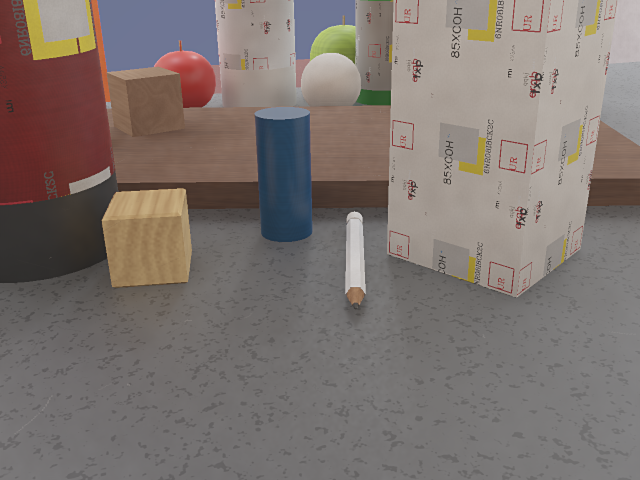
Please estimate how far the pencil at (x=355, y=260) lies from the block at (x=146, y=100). 10.3 inches
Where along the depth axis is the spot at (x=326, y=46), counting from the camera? 28.0 inches
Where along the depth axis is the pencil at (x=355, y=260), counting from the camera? 12.8 inches
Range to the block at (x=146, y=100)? 20.0 inches
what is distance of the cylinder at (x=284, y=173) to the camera 13.8 inches
